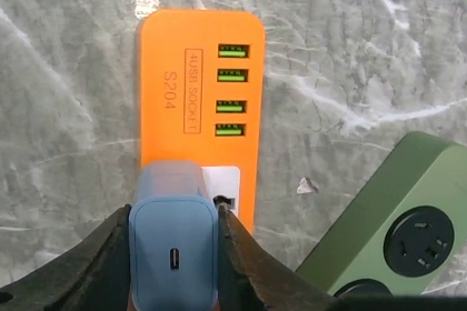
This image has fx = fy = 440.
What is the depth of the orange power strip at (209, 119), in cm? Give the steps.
Physical size ≈ 4.8 cm
Edge pixels: (141, 116), (260, 122)
Apparent size = √((260 − 141)² + (122 − 116)²) = 119 px
Depth = focal length × physical size / apparent size = 440 × 4.8 / 119 = 17.7 cm
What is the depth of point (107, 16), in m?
0.188
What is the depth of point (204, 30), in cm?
16.6
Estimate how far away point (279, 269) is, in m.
0.092
